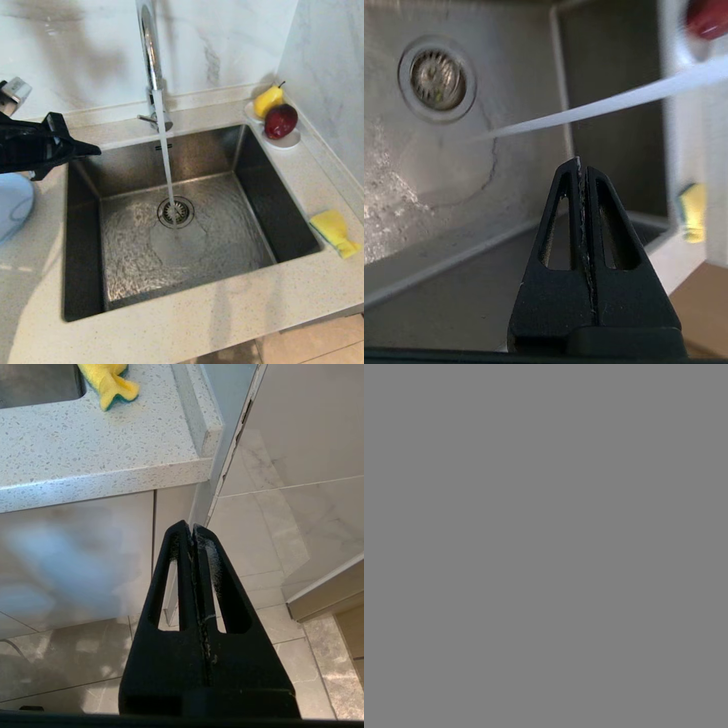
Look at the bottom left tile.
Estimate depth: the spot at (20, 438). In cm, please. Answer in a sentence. The spot at (20, 438) appears at a camera distance of 29.9 cm.
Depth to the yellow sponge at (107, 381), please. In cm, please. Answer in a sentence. In camera coordinates, the yellow sponge at (107, 381) has a depth of 31.2 cm.
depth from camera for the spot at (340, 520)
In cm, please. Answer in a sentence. Looking through the camera, the spot at (340, 520) is about 49.1 cm away.
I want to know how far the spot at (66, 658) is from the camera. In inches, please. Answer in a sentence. The camera is separated from the spot at (66, 658) by 38.8 in.
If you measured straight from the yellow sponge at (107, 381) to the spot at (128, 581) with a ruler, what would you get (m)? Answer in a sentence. From the yellow sponge at (107, 381) to the spot at (128, 581) it is 0.441 m.
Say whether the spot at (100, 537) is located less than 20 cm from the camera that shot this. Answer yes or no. no
